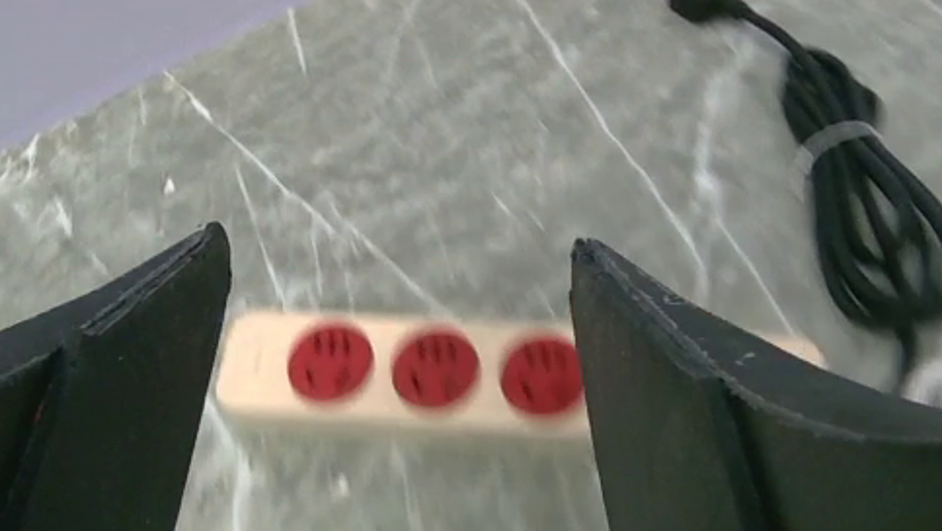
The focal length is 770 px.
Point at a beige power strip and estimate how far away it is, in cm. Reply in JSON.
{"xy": [350, 371], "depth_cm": 31.8}
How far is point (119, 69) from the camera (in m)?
0.477
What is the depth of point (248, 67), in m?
0.485
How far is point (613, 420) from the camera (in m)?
0.115
